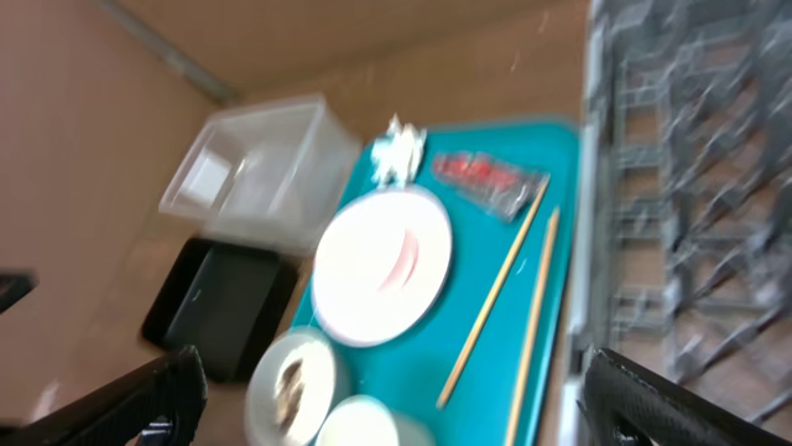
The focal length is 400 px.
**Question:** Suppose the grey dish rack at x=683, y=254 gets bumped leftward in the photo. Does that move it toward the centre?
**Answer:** yes

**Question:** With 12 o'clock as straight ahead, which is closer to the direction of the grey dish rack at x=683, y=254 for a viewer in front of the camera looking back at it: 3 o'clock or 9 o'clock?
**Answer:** 9 o'clock

